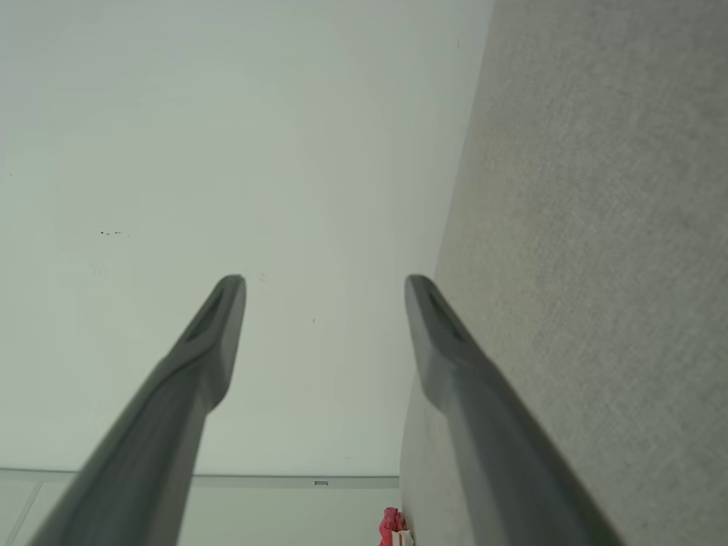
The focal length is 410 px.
**Question:** Between the surface at (156, 164) and the surface at (38, 211), how far is it?
A: 10.7 cm
B: 51.1 cm
C: 23.4 cm
D: 4.9 cm
**Answer:** C

**Question:** I'm checking: the surface at (478, 291) further than 67 cm from the camera?
A: Yes
B: No
**Answer:** B

**Question:** What distance separates the surface at (156, 164) from the camera?
A: 118.4 cm
B: 168.6 cm
C: 58.4 cm
D: 83.1 cm
**Answer:** C

**Question:** how about the surface at (644, 180), is it farther than 30 cm from the camera
A: Yes
B: No
**Answer:** B

**Question:** If I'm looking through this camera, how far away is the surface at (677, 481)?
A: 32.0 cm
B: 22.8 cm
C: 11.6 cm
D: 16.2 cm
**Answer:** D

**Question:** What's the depth of the surface at (38, 211) in this frame?
A: 60.8 cm
B: 30.9 cm
**Answer:** A

**Question:** the depth at the surface at (235, 486)?
A: 165.6 cm
B: 111.1 cm
**Answer:** B

